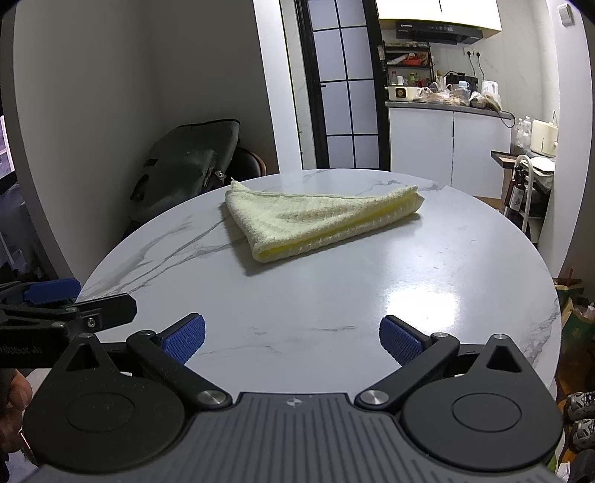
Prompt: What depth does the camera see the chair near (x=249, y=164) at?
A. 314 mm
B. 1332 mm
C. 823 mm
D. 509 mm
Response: C

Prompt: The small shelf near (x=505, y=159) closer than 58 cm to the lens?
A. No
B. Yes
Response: A

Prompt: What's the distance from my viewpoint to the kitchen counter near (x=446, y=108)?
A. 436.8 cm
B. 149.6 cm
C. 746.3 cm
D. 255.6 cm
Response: B

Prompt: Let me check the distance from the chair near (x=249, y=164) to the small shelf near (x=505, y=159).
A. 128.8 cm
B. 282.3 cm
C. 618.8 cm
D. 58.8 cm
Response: A

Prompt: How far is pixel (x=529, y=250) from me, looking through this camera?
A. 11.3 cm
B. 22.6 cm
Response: B

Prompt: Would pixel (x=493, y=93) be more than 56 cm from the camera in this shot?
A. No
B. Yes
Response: B

